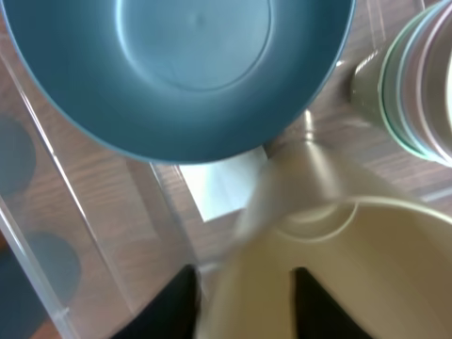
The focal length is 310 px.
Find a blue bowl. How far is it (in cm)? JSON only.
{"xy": [183, 78], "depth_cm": 21.5}
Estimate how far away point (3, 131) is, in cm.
26.4
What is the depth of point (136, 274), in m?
0.287
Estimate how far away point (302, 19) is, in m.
0.186
